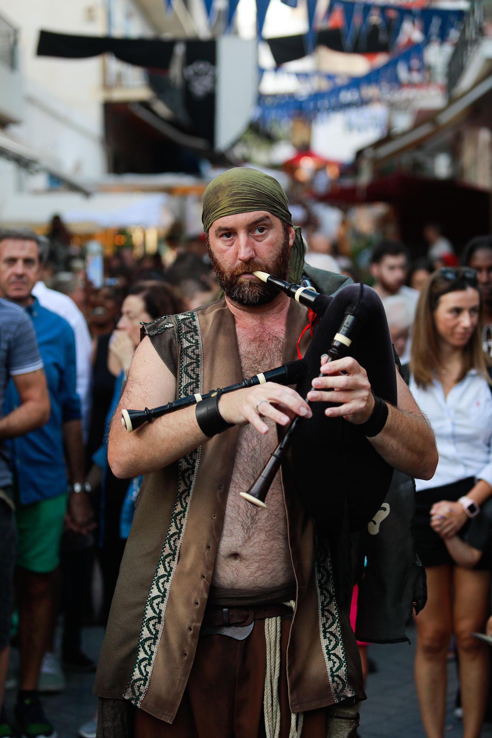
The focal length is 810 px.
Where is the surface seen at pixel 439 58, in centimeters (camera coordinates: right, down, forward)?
(452, -729, 1902)

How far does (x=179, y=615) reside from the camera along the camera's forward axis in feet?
7.56

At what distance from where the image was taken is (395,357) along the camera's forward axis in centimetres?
257

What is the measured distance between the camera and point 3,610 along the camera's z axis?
141 inches

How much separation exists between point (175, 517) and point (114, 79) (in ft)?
65.9

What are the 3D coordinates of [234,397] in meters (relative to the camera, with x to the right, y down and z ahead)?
(-0.03, 0.07, 2.09)

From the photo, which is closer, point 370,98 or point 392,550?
point 392,550

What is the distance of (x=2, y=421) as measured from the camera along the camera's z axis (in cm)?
371

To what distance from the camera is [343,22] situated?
8617 millimetres

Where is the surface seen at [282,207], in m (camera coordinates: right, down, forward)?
(0.11, -0.50, 2.53)

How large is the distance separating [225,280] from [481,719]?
8.31ft

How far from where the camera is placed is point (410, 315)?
5.52 metres

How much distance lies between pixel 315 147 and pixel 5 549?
173 ft

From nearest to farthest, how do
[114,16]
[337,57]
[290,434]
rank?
[290,434], [114,16], [337,57]

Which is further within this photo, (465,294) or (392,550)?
(465,294)

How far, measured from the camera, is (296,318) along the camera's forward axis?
8.59 ft

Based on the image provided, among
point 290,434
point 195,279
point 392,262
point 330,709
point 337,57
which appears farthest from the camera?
point 337,57

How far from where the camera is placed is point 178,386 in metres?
2.44

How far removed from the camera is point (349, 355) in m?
2.13

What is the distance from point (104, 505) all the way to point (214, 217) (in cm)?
239

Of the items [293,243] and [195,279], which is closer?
[293,243]

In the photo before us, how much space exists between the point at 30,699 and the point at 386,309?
122 inches

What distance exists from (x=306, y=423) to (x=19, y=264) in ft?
8.89
